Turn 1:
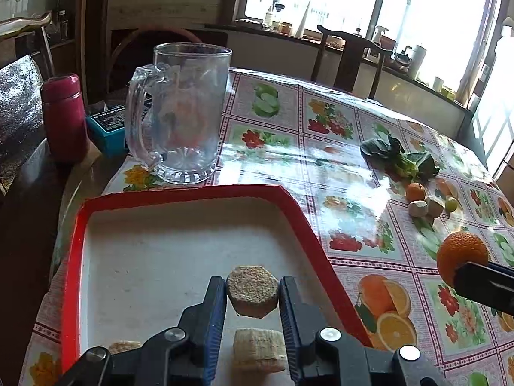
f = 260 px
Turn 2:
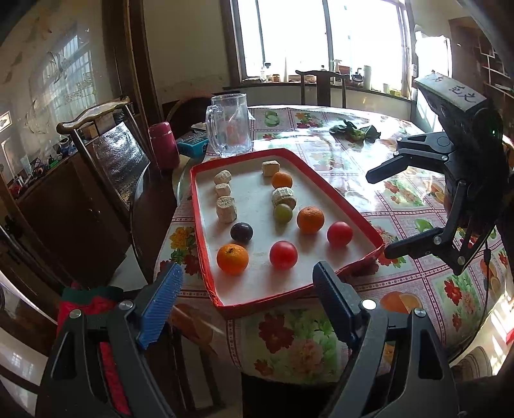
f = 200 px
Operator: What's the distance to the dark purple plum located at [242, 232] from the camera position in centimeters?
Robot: 24.3 centimeters
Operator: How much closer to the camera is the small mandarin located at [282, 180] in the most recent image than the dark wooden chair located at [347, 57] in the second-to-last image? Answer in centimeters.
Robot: 92.0 centimeters
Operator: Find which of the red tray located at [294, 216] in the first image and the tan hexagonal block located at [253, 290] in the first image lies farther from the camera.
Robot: the red tray
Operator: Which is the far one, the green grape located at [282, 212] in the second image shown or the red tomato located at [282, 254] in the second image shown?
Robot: the green grape
